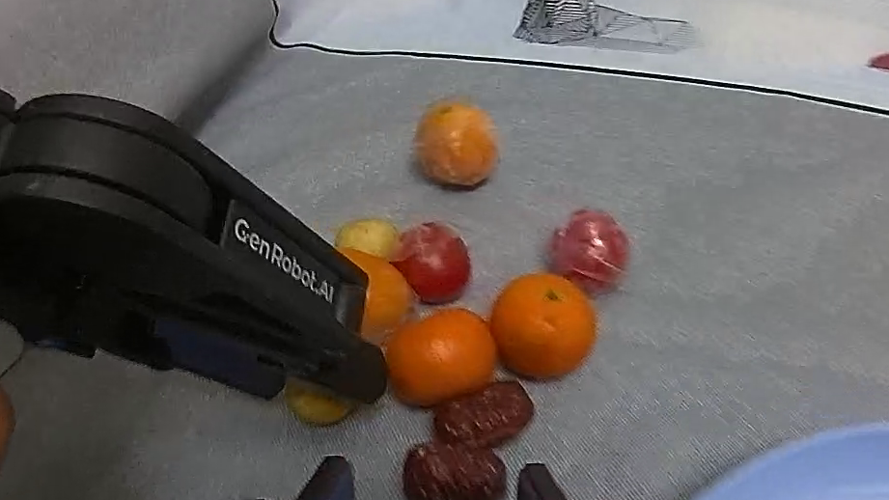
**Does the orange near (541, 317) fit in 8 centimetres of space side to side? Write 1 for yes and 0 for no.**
1

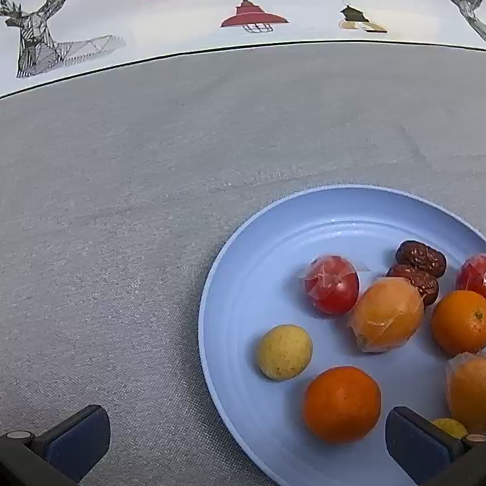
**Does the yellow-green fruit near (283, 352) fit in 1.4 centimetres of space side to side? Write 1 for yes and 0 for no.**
0

